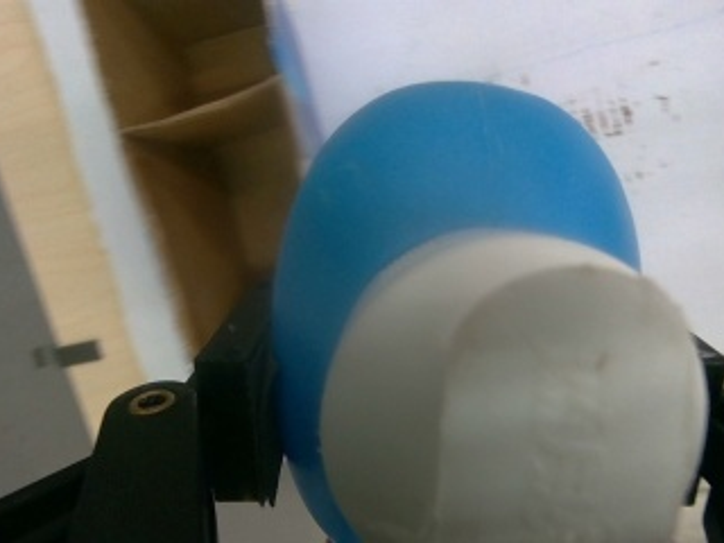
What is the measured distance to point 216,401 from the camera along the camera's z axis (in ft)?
0.244

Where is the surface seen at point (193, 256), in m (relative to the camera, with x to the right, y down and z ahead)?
(-0.115, -0.010, 0.342)

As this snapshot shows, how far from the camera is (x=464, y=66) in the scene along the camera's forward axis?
42.1 centimetres

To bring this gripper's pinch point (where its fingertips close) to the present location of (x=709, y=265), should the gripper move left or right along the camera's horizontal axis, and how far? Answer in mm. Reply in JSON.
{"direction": "right", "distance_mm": 304}

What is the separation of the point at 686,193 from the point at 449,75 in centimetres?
23.9

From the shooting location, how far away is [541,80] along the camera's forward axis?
41.9 centimetres

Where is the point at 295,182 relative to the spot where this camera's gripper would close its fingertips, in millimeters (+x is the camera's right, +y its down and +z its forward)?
(-74, -87, 327)

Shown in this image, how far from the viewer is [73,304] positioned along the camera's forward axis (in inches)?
19.31

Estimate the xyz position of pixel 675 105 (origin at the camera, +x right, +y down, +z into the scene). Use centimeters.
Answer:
(27.6, -14.7, 41.6)

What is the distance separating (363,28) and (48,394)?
1.201m

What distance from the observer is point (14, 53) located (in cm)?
45.5

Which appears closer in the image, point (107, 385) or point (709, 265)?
point (709, 265)

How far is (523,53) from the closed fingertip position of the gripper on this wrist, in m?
0.383

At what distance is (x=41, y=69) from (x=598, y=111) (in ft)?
1.636

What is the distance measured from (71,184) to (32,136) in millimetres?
54

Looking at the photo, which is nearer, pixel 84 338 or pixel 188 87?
pixel 188 87

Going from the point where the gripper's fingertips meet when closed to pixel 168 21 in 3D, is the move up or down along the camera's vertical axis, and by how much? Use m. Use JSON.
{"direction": "up", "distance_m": 0.197}

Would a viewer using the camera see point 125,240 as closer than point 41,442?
Yes

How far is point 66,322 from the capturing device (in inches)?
19.48

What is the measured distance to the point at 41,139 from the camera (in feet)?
1.526

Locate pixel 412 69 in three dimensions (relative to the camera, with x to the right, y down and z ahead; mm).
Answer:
(45, -176, 423)

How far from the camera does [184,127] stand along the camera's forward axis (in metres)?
0.303

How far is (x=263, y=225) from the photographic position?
1.466 ft

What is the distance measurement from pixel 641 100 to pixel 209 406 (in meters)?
0.467

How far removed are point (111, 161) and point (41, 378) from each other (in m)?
0.987

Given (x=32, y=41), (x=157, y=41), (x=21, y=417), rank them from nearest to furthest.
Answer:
(x=157, y=41)
(x=32, y=41)
(x=21, y=417)

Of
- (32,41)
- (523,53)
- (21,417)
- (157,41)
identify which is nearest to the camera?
(157,41)
